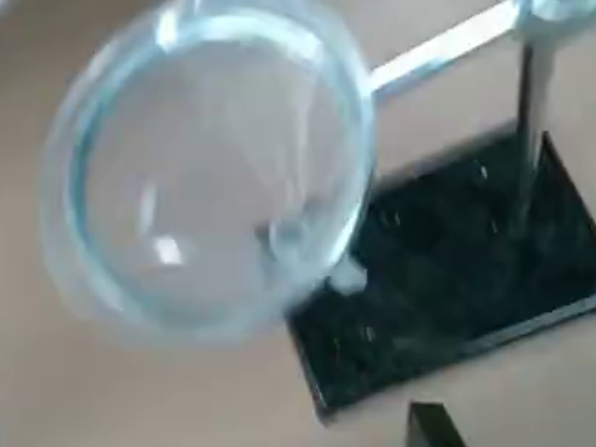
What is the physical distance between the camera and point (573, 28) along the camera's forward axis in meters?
0.160

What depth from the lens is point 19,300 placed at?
54.8cm

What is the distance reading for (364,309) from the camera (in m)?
0.469

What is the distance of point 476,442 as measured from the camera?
0.450m

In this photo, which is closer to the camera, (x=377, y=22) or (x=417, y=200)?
(x=417, y=200)

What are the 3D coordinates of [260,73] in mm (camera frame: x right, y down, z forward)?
(-10, -39, 183)

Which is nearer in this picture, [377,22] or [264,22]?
[264,22]

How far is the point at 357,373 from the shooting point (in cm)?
46.6

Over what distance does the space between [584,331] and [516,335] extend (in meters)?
0.039

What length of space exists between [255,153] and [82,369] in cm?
39.1

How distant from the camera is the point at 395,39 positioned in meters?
0.508

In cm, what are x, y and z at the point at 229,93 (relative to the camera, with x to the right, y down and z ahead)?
(-1.8, -3.5, 18.8)

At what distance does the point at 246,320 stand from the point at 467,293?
0.307 metres

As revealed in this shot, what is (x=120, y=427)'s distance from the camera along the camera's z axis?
0.509 metres

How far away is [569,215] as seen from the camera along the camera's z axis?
45.1 cm

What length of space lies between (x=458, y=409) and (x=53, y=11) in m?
0.454

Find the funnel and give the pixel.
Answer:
(215,175)

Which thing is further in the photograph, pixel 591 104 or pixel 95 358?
pixel 95 358
